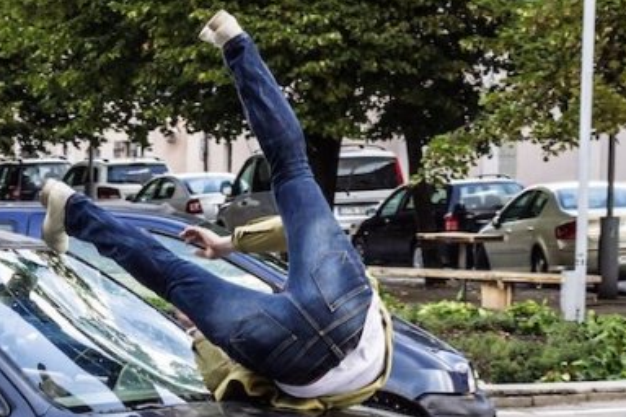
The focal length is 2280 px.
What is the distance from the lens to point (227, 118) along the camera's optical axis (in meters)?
33.2

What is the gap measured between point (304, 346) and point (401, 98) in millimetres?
24424

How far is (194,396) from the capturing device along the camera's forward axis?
733cm

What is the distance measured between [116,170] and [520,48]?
2222 cm

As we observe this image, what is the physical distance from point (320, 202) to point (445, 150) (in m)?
20.6

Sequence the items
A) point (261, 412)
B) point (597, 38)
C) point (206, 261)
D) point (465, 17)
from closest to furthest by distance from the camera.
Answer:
point (261, 412) → point (206, 261) → point (597, 38) → point (465, 17)

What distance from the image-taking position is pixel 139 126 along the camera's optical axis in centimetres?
3568

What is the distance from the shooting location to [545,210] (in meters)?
33.4

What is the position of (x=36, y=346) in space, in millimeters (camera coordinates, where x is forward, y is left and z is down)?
(7074, 861, 429)

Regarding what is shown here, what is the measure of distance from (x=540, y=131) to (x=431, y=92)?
192 inches

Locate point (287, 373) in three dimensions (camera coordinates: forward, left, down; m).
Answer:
(7.26, 0.08, 0.53)

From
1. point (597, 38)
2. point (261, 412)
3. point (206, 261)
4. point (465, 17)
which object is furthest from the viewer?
point (465, 17)

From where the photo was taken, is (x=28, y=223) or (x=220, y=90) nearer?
(x=28, y=223)

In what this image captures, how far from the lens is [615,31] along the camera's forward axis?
2700 cm

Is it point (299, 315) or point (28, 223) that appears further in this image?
point (28, 223)

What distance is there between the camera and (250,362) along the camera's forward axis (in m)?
7.22

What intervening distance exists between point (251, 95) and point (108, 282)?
971 mm

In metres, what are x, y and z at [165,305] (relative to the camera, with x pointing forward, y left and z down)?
(12.93, 0.84, 0.55)

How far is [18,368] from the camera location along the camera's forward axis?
6.90 m

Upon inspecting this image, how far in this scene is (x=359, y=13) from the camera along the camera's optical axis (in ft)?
101

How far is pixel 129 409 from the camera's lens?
6955 mm

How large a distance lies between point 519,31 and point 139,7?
6111 mm

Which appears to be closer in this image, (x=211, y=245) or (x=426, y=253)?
(x=211, y=245)
